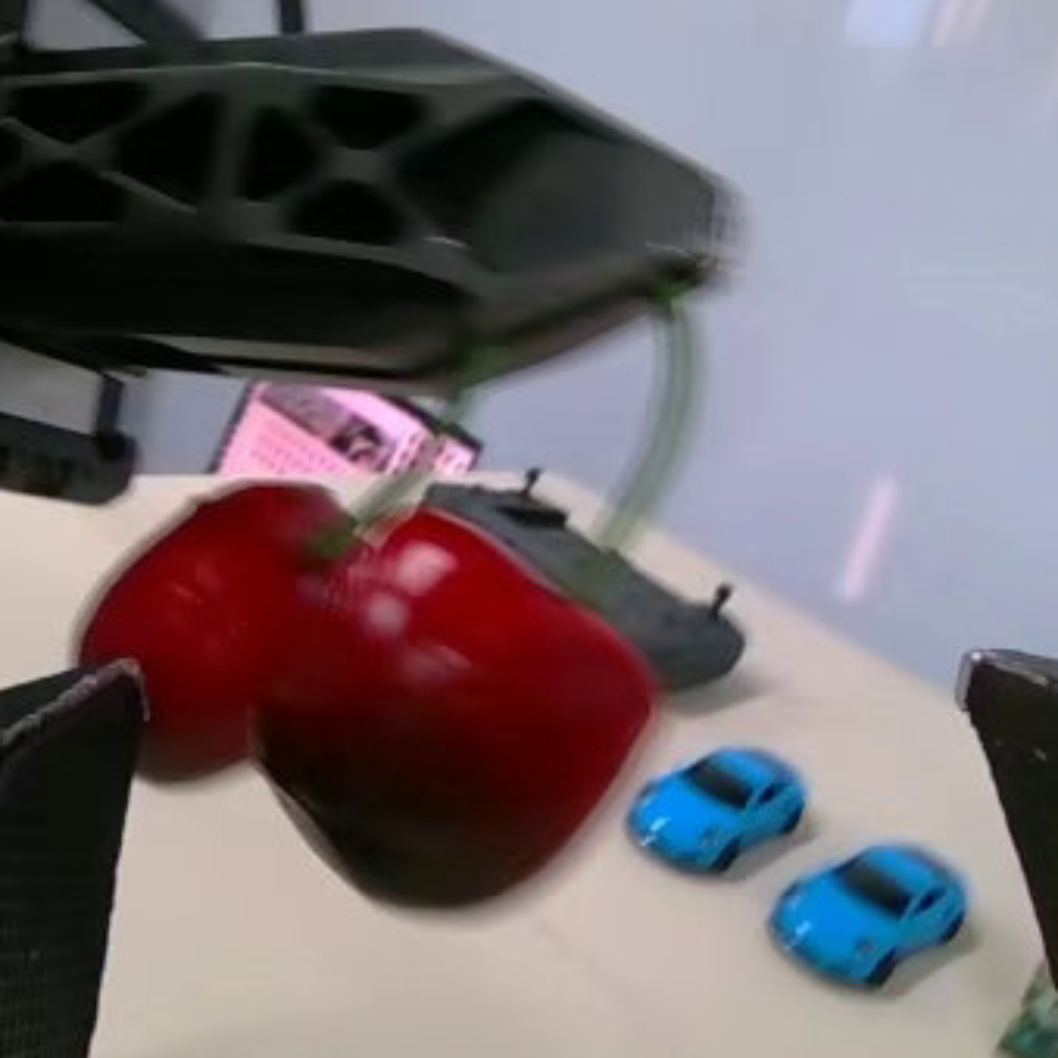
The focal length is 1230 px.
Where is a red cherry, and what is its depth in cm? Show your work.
Location: (457, 713)
Opposite edges: (331, 863), (542, 581)
Apparent size = sqrt((542 - 331)^2 + (863 - 581)^2) = 352 px
Actual size ≈ 2.8 cm
Depth = focal length * actual size / apparent size = 1230 * 2.8 / 352 = 9.8 cm
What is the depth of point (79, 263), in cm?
10.4
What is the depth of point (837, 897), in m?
0.453
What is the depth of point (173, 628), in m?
0.103
